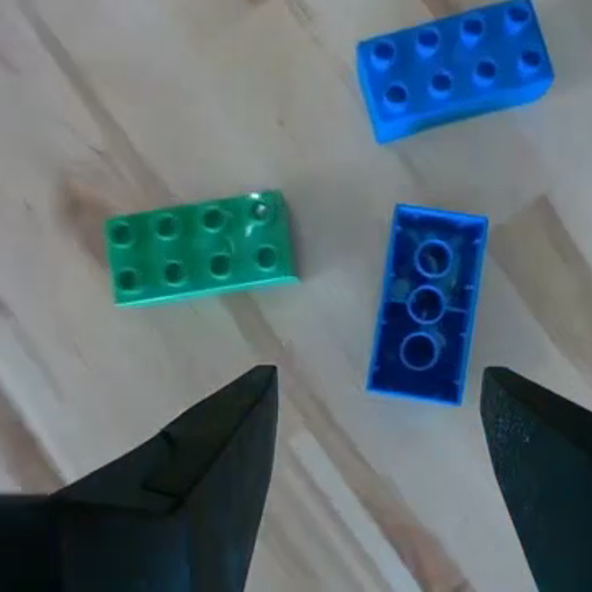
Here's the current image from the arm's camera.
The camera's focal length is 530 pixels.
<question>If someone pokes the left side of the blue block at (453, 68) from the camera's perspective, does it slide closer or farther with respect to the green block at (211, 247)?
A) closer
B) farther</question>
<answer>B</answer>
<question>If a strip of tape covers one side edge of the picture far enough to hide the blue block at (453, 68) but not the green block at (211, 247), which edge is it on: right or left?
A) right
B) left</question>
<answer>A</answer>
